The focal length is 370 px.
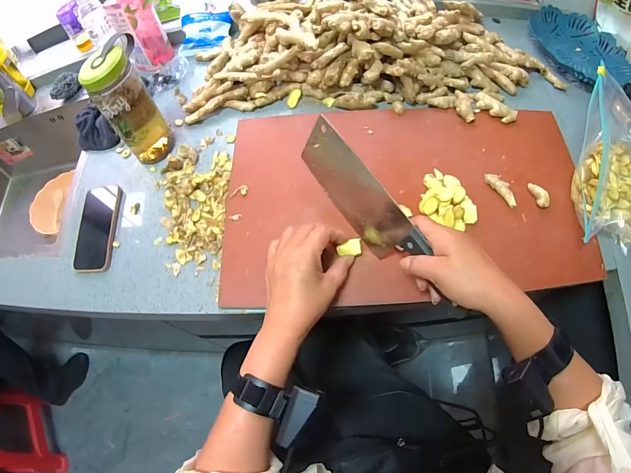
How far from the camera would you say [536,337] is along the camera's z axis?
12.17 inches

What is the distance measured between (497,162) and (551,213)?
111mm

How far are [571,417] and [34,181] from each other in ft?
4.30

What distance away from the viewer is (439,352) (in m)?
1.11

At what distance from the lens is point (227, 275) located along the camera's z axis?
18.47 inches

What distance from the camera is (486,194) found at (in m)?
0.47

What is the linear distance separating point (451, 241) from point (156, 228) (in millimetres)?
407

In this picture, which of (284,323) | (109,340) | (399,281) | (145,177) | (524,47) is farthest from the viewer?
(109,340)

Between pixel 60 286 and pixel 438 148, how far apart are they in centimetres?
62.9

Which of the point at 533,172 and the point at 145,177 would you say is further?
the point at 145,177

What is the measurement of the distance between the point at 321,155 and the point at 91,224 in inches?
15.35

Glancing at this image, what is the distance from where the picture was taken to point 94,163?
0.59 m

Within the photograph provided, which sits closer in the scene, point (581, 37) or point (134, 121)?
point (134, 121)

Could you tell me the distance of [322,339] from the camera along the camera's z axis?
608mm

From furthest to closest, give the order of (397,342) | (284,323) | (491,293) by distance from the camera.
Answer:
(397,342) > (284,323) > (491,293)

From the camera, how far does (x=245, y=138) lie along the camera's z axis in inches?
21.96

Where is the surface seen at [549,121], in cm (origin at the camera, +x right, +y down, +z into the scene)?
(39.6, -18.8, 51.8)

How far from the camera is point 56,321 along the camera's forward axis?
1.23 m

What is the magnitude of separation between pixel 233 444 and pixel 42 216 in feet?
2.60

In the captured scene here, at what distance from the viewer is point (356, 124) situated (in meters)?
0.55

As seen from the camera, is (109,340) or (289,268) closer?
(289,268)

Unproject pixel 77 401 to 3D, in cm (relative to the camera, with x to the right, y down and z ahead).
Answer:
(-94.2, 67.5, 116.2)

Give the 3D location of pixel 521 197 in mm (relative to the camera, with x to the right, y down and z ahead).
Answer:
(288, -51, 464)
